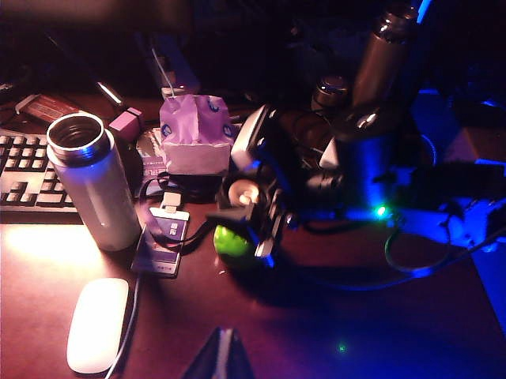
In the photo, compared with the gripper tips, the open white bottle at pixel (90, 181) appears higher.
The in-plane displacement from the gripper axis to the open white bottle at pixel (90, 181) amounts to 17.7 cm left and 10.2 cm down.
